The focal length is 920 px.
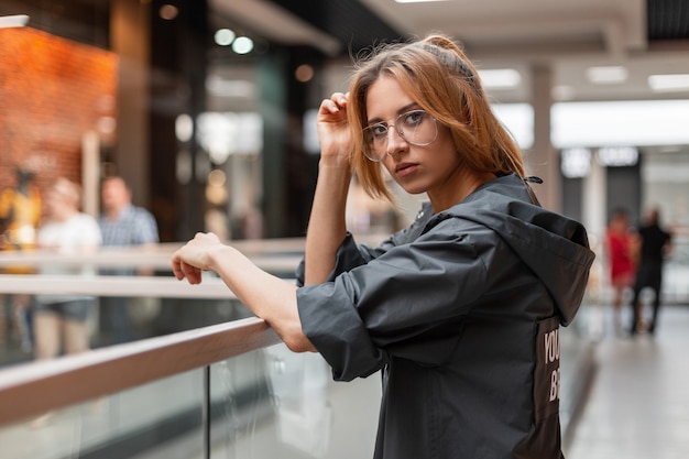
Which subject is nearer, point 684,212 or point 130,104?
point 130,104

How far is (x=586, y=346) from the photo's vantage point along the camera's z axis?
9844 mm

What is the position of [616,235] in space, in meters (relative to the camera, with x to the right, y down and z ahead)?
(4.11, 0.08, 13.88)

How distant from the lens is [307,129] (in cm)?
1354

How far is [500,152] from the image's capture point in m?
1.57

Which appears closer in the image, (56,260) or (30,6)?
(56,260)

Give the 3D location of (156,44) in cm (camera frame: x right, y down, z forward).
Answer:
(-198, -195, 970)

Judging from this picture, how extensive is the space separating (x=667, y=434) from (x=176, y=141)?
19.5 ft

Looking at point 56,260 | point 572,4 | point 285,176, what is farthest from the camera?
point 285,176

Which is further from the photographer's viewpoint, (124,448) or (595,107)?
(595,107)

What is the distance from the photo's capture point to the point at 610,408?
23.6ft

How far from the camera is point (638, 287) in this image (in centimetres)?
1288

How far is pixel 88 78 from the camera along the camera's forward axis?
9156mm

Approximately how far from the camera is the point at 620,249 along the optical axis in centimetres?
1390

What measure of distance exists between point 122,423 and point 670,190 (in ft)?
59.8

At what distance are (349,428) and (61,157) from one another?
6.74m

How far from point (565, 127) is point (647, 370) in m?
10.1

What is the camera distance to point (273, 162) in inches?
503

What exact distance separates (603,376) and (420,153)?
7.92 m

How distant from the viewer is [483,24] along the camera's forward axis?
1020cm

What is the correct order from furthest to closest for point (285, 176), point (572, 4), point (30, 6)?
1. point (285, 176)
2. point (572, 4)
3. point (30, 6)

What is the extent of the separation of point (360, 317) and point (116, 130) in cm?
849

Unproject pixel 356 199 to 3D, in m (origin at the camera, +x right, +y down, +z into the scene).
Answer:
(0.26, -0.67, 20.73)
